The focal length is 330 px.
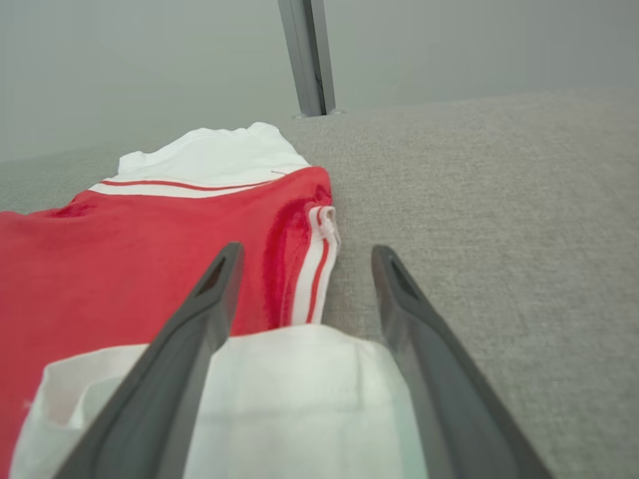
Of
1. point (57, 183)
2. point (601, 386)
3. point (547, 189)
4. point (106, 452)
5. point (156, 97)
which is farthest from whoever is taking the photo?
point (156, 97)

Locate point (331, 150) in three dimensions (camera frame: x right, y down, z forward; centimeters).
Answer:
(0.8, -6.1, 22.5)

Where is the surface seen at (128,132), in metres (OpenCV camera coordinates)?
(-0.392, -0.219, 0.651)

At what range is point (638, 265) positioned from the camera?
0.415 ft

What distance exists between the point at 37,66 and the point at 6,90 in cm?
11.5

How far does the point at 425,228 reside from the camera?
0.156 metres

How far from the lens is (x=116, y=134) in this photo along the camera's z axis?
2.130 ft

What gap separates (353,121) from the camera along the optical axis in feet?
0.849

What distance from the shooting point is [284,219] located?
16.0 cm

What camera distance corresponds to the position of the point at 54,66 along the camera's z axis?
56.6cm

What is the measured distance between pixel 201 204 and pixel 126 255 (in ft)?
0.163

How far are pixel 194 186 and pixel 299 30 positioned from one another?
0.405 meters

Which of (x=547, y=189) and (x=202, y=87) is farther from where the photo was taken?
(x=202, y=87)

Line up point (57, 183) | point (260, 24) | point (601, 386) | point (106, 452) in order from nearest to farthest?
point (106, 452)
point (601, 386)
point (57, 183)
point (260, 24)

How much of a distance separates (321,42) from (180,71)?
25.1cm

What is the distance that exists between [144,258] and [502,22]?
0.549 meters

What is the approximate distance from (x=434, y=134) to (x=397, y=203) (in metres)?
0.084

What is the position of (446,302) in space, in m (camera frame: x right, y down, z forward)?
(0.049, 0.024, 0.126)

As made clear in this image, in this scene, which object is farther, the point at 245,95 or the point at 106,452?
the point at 245,95

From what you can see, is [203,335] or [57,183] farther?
[57,183]

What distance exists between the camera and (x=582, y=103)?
23.2cm

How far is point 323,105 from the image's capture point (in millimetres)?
579

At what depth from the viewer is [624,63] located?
460mm
